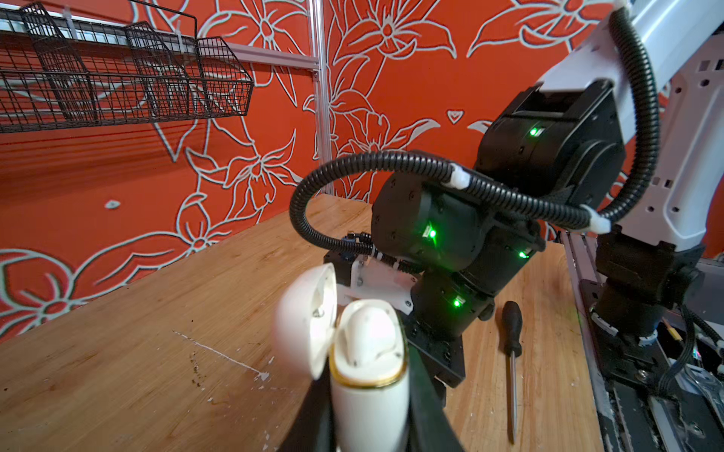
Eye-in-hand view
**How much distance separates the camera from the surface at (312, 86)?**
It's roughly 32.5 inches from the lens.

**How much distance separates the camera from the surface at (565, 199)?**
It's roughly 5.9 inches from the lens.

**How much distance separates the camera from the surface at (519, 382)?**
It's roughly 11.8 inches from the lens.

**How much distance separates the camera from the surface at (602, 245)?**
It's roughly 13.3 inches from the lens.

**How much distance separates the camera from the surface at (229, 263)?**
It's roughly 20.9 inches from the lens.

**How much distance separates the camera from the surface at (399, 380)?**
It's roughly 2.5 inches from the lens.

